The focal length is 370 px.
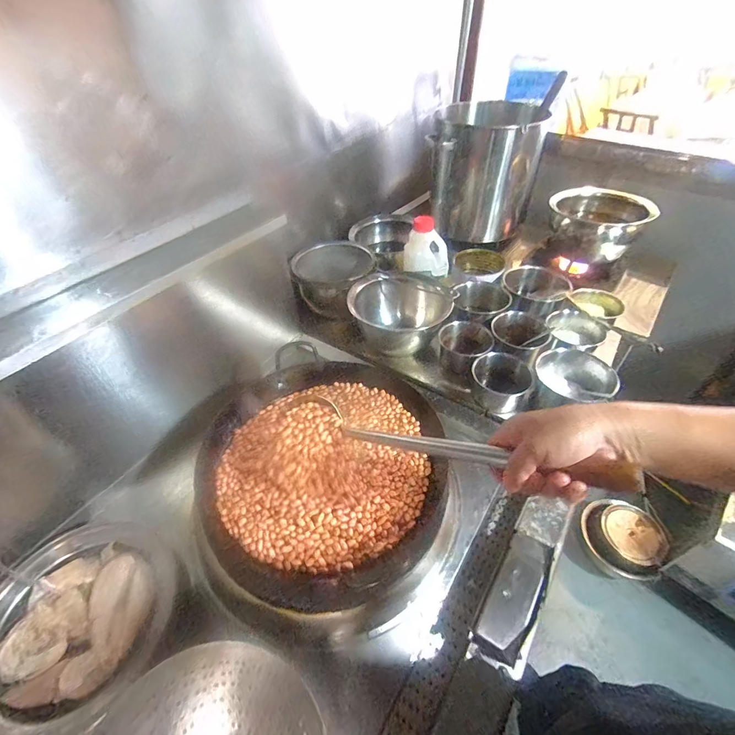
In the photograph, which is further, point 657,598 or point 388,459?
point 657,598

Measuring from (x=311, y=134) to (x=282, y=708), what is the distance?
49.01 inches

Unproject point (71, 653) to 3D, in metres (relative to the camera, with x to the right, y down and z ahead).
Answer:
(-0.463, 0.447, 0.585)

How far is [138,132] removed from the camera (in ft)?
2.604

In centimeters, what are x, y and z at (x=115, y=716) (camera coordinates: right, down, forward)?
(-31.9, 44.2, 47.4)

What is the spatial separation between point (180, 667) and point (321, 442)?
36.0 cm

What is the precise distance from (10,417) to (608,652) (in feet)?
6.075

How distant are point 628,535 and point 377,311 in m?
1.193

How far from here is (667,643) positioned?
123.9cm

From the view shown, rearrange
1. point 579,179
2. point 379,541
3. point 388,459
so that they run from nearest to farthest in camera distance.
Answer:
point 379,541 < point 388,459 < point 579,179

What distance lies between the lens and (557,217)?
3.923 ft

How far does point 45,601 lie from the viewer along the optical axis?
61.9 cm

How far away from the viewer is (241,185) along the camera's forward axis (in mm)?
1010

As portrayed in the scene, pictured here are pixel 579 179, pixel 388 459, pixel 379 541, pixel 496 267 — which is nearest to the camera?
pixel 379 541

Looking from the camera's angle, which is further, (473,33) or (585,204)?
(473,33)

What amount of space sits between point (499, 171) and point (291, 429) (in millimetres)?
1121

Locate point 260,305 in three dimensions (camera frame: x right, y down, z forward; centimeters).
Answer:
(-36.5, -21.2, 128.1)

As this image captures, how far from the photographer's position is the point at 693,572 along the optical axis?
1185 mm

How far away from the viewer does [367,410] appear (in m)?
0.771

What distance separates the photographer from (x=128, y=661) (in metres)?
0.568

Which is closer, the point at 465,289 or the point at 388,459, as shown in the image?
the point at 388,459

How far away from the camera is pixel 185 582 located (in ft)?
2.246

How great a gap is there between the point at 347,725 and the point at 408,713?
0.092 meters
